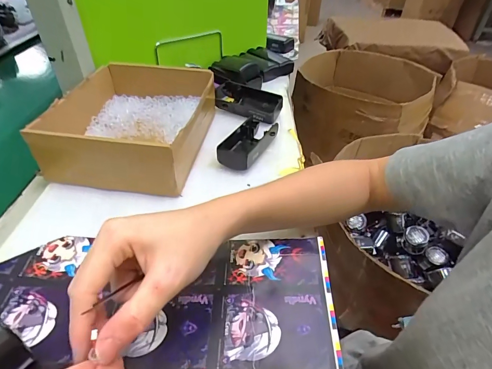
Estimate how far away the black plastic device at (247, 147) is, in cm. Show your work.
Edge pixels: (231, 169), (277, 122)
Actual size ~ 9.1 cm
Size in pixels = sqrt((277 - 231)**2 + (169 - 122)**2) = 66 px
Focal length ~ 320 px
Distance from the camera = focal length * actual size / size in pixels = 320 * 9.1 / 66 = 44.1 cm
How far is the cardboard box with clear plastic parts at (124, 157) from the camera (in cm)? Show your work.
Edge pixels: (21, 130), (208, 129)
Actual size ~ 26.3 cm
Size in pixels = sqrt((208 - 21)**2 + (130 - 129)**2) = 187 px
Distance from the camera = focal length * actual size / size in pixels = 320 * 26.3 / 187 = 45.0 cm
